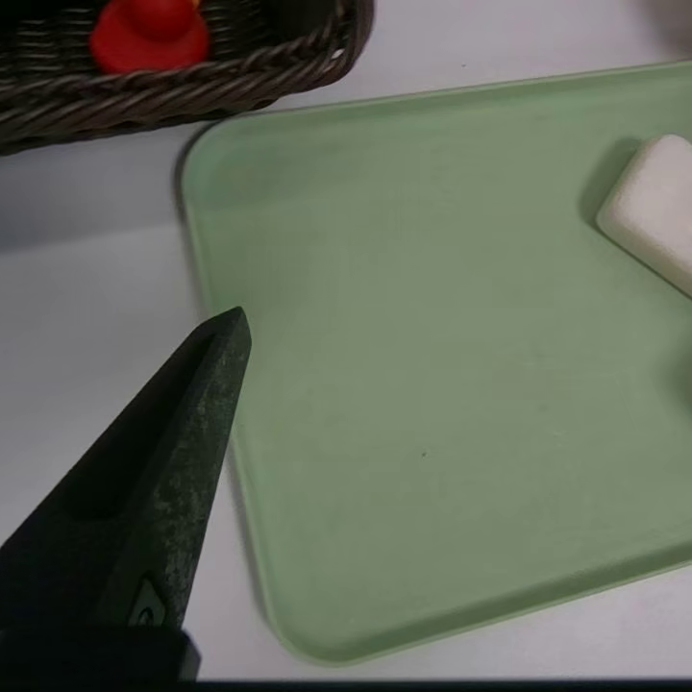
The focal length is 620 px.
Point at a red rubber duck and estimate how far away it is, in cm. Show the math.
Pixel: (150, 32)
Endpoints: (90, 36), (208, 36)
Apparent span = 208 - 90 = 118 px
Actual span ~ 4.9 cm
Distance = focal length * actual span / apparent span = 620 * 4.9 / 118 = 25.7 cm
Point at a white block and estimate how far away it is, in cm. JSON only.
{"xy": [684, 217], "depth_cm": 32.0}
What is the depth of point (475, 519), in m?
0.32
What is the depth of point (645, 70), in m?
0.35
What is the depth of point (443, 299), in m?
0.32
